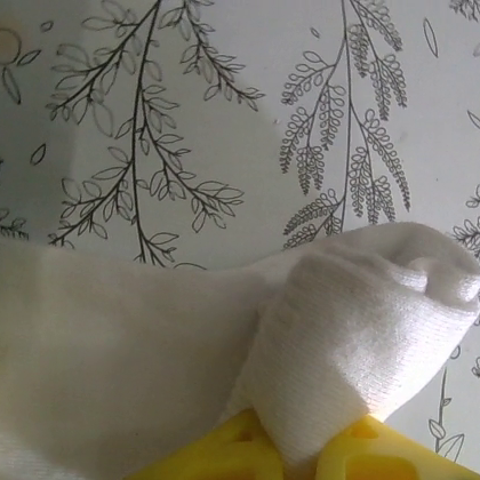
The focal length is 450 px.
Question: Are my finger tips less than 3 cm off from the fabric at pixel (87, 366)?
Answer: No

